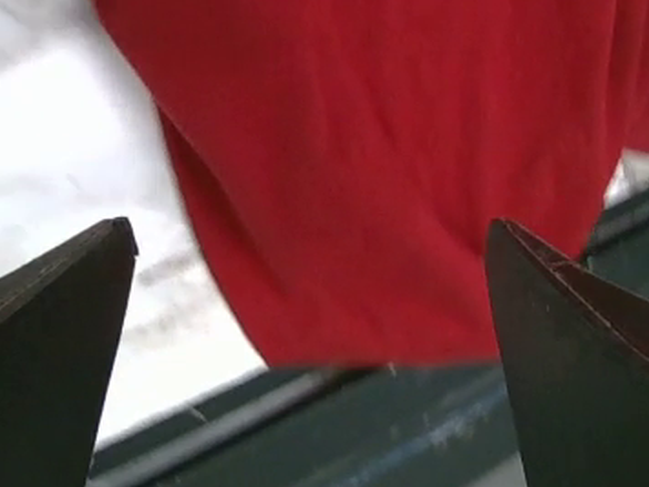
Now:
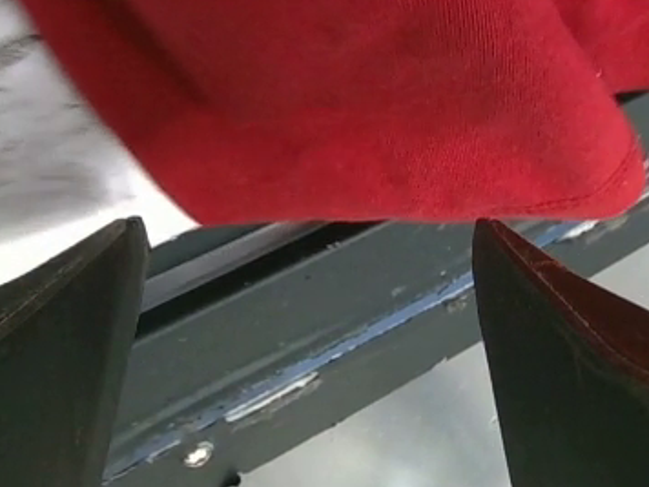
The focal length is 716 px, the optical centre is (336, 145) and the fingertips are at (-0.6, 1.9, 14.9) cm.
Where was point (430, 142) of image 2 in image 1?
[391, 304]
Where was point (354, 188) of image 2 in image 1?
[353, 333]
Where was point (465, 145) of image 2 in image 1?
[412, 305]
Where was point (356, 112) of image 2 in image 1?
[348, 285]
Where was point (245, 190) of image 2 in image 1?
[292, 336]
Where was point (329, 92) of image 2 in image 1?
[333, 275]
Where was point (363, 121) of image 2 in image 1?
[353, 291]
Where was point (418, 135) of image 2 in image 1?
[384, 300]
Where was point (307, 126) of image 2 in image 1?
[323, 297]
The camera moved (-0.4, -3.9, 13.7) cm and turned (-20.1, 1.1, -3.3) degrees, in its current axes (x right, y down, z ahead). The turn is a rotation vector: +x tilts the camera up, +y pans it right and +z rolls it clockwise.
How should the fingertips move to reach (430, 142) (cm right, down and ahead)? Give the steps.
Match in image 1: (391, 304)
Lens distortion: small
Corrected for the turn = (391, 304) rotated by (20.1, -1.1, 3.3) degrees = (374, 52)
Shift in y = 52 − 142 = -90 px
Pixels from centre = 52 − 145 = -93 px
Depth = (focal length × move down − pixels from centre × move ahead) ÷ shift = (716 × (-3.9) − (-93) × 13.7) ÷ (-90) = (-2792.4 − (-1274.1)) ÷ (-90) = -1518.3 ÷ (-90) = 16.9 cm
Right of the camera = (x − centre x) × depth ÷ focal length = (430 − 336) × 16.9 ÷ 716 = 2.2 cm
Down from the camera = (y − centre y) × depth ÷ focal length = (142 − 145) × 16.9 ÷ 716 = -0.1 cm
Offset = (right, down, depth) − fingertips = (2.2, -0.1, 16.9) − (-0.6, 1.9, 14.9) = (2.8, -2.0, 2.0) cm
Between the fingers? no
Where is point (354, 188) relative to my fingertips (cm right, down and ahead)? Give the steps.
Match in image 1: (353, 333)
Lens distortion: small
Corrected for the turn = (353, 333) rotated by (20.1, -1.1, 3.3) degrees = (335, 78)
Shift in y = 78 − 188 = -110 px
Pixels from centre = 78 − 145 = -67 px
Depth = (focal length × move down − pixels from centre × move ahead) ÷ shift = (716 × (-3.9) − (-67) × 13.7) ÷ (-110) = (-2792.4 − (-917.9)) ÷ (-110) = -1874.5 ÷ (-110) = 17.0 cm
Right of the camera = (x − centre x) × depth ÷ focal length = (354 − 336) × 17.0 ÷ 716 = 0.4 cm
Down from the camera = (y − centre y) × depth ÷ focal length = (188 − 145) × 17.0 ÷ 716 = 1.0 cm
Offset = (right, down, depth) − fingertips = (0.4, 1.0, 17.0) − (-0.6, 1.9, 14.9) = (1.0, -0.9, 2.1) cm
Between the fingers? no
